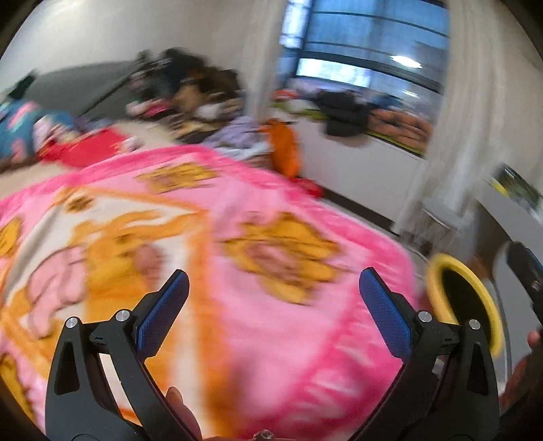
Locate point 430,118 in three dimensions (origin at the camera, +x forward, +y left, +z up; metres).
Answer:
(1.063, -1.153, 0.711)

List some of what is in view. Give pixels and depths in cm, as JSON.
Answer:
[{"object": "pink teddy-bear blanket", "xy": [271, 271], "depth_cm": 29.5}]

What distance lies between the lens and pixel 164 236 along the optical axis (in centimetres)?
30.3

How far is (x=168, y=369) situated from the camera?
143mm

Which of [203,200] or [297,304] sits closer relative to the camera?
[297,304]

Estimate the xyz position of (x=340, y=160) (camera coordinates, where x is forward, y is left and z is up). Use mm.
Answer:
(1563, -553, 446)

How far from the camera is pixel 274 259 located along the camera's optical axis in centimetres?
31.7

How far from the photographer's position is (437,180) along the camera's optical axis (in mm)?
1043

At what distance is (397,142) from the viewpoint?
122.6cm

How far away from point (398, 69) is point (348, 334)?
2417mm

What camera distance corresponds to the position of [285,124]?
1.470 m

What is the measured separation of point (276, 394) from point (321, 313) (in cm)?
12.2

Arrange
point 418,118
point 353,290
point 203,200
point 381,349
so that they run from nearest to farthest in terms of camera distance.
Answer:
point 381,349 → point 353,290 → point 203,200 → point 418,118

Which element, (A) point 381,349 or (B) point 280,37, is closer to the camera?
(A) point 381,349

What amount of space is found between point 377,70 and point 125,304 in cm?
254.5

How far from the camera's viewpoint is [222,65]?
1758mm

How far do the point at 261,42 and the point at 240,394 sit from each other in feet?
6.885

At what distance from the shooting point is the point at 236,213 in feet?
1.315
